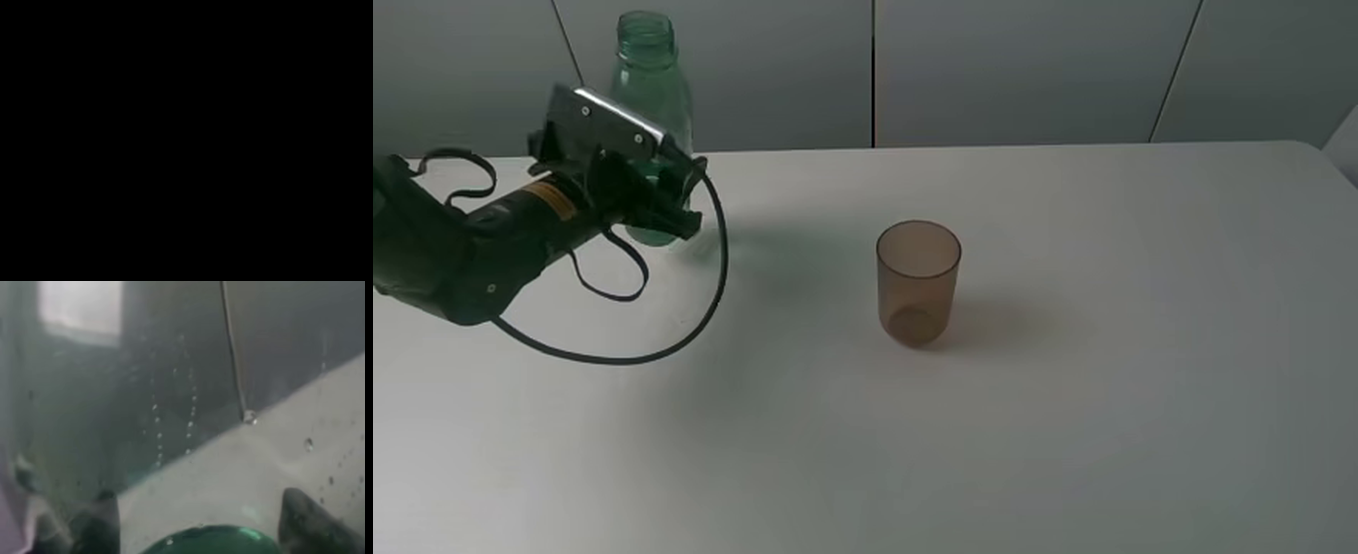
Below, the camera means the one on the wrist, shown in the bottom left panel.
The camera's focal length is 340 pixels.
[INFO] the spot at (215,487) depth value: 16.2 centimeters
